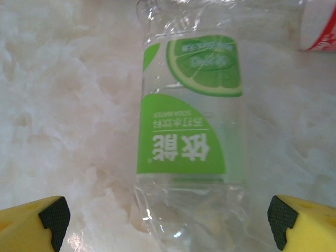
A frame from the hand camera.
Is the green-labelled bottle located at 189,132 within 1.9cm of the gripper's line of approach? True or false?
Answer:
False
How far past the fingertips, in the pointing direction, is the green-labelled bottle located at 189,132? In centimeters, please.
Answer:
Something like 1.6cm.
